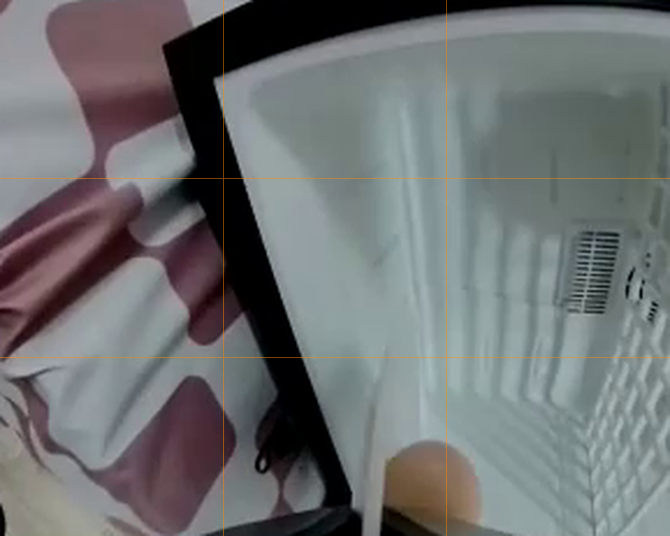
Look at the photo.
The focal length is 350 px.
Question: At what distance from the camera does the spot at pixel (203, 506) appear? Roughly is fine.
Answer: 159 millimetres

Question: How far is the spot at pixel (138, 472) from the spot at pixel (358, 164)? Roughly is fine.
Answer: 213 millimetres

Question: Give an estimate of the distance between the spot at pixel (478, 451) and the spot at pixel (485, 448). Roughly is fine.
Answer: 9 millimetres

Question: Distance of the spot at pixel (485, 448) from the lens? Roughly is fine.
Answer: 325 millimetres

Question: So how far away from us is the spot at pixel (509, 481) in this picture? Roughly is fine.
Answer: 284 millimetres

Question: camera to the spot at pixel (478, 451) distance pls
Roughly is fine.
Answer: 325 millimetres

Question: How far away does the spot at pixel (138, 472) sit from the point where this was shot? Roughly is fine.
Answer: 131 millimetres

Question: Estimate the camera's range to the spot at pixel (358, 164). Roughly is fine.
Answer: 229 millimetres

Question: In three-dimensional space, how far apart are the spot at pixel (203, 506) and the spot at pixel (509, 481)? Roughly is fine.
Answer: 294 millimetres

